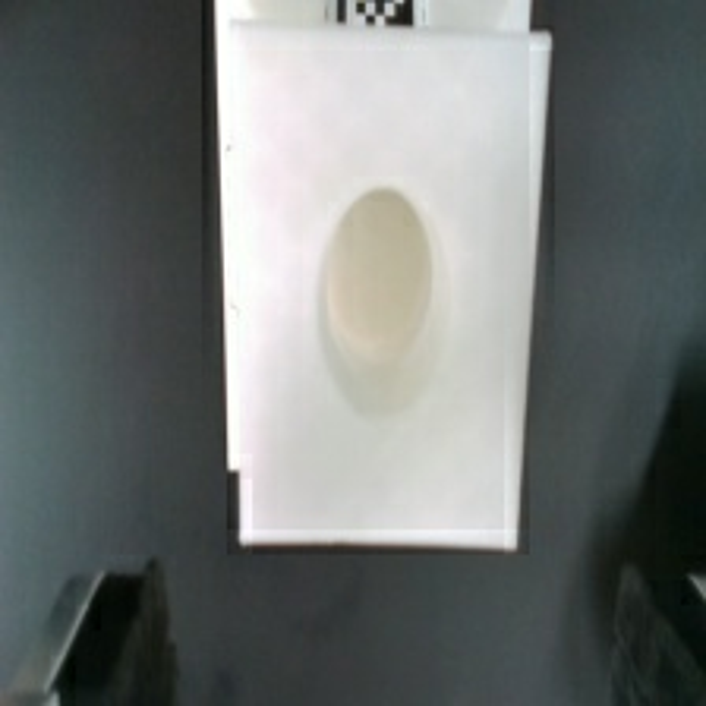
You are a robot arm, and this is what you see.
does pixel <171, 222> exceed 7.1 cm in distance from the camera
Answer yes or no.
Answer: Yes
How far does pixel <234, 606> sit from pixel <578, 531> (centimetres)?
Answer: ~11.9 cm
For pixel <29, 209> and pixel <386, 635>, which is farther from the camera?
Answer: Pixel <386, 635> is further.
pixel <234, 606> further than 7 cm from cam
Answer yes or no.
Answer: Yes
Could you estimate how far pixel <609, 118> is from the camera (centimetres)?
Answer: Maybe 15.2 cm.
